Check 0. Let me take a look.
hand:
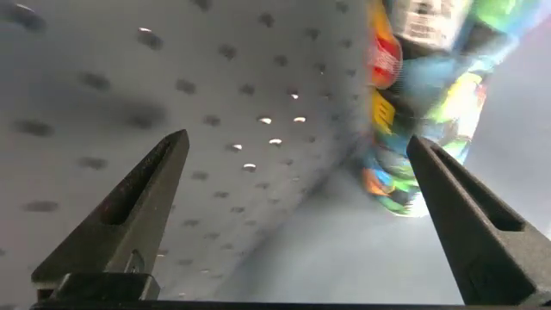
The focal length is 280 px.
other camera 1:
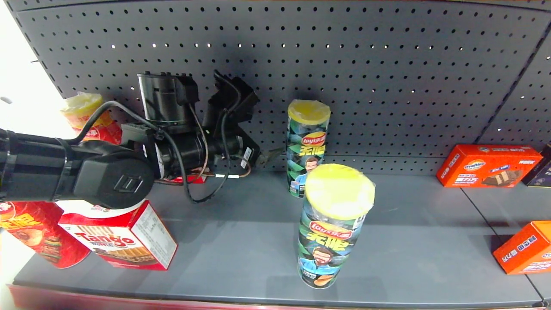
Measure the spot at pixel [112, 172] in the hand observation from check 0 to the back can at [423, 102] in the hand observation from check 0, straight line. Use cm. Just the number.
14.7
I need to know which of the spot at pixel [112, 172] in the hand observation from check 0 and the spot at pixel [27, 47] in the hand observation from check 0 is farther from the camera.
spot at pixel [112, 172] in the hand observation from check 0
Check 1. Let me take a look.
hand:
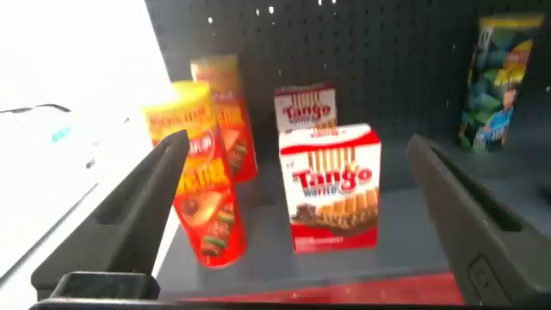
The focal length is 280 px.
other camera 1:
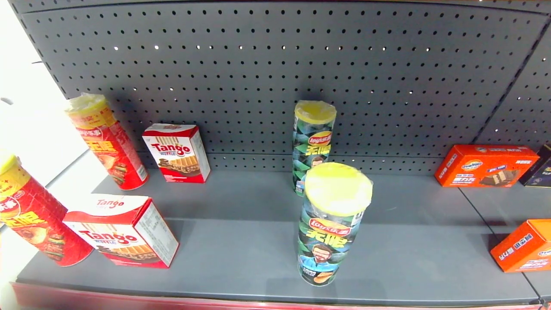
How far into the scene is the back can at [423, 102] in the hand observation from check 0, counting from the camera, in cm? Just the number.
13.2
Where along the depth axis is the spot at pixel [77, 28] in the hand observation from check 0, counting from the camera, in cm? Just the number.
9.1
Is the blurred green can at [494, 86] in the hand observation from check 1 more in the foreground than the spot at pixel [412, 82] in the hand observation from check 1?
yes
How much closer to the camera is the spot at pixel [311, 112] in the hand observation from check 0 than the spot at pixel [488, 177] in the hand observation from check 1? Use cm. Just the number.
22.4
